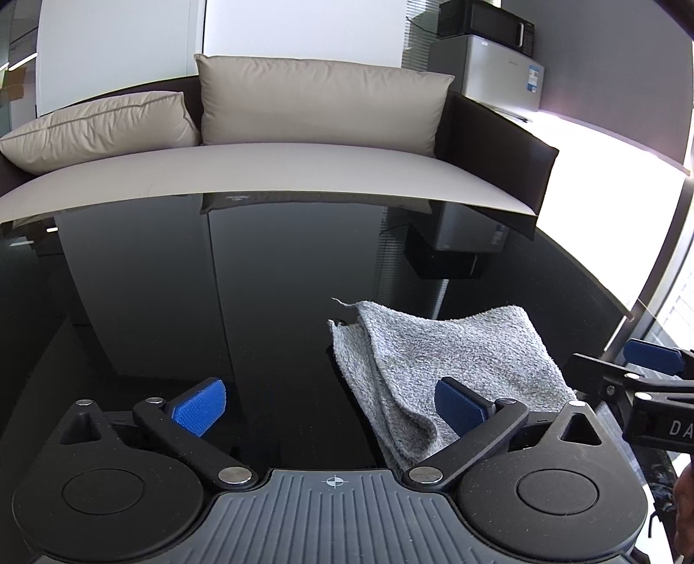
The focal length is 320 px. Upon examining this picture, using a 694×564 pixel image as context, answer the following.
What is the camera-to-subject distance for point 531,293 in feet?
1.026

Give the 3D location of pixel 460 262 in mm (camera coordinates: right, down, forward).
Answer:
(146, -48, 349)

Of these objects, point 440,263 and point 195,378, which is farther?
point 440,263

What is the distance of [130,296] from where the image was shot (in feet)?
0.855

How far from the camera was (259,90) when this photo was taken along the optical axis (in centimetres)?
94.0

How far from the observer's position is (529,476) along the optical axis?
54 mm

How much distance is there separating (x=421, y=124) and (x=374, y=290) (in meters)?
1.084

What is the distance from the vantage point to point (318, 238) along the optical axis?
366mm

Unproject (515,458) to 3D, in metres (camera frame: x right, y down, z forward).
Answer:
(0.043, 0.036, 0.061)

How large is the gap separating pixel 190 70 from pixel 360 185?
3.680ft

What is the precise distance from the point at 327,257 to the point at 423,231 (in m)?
0.153

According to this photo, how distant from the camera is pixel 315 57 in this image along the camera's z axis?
1.127 meters

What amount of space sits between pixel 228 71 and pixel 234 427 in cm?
119.3

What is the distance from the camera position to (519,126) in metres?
0.780

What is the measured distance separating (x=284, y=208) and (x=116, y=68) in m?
1.457

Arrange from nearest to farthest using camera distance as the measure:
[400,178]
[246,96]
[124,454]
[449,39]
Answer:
[124,454] < [400,178] < [246,96] < [449,39]

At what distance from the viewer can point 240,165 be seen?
2.411 feet

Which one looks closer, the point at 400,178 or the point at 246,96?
the point at 400,178

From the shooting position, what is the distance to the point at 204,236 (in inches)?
14.14

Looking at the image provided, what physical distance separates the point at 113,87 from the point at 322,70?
1.021m

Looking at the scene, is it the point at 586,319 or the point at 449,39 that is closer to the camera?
the point at 586,319

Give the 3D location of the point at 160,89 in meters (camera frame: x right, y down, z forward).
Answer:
(-0.711, -0.886, 0.978)

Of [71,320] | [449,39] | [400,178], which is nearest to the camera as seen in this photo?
[71,320]
